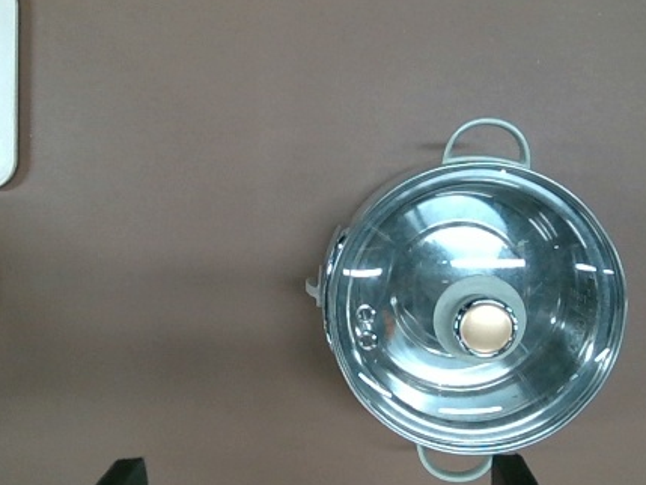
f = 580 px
What is the direct line distance between pixel (261,384) and pixel (282,152)? [m] Round it. Just the number.
=> 0.24
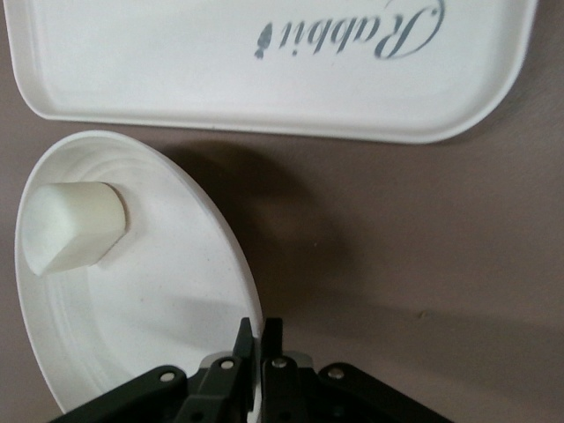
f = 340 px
What is the direct line distance between pixel (419,329) and pixel (36,123)? [m] Round it. Just the number.
=> 0.30
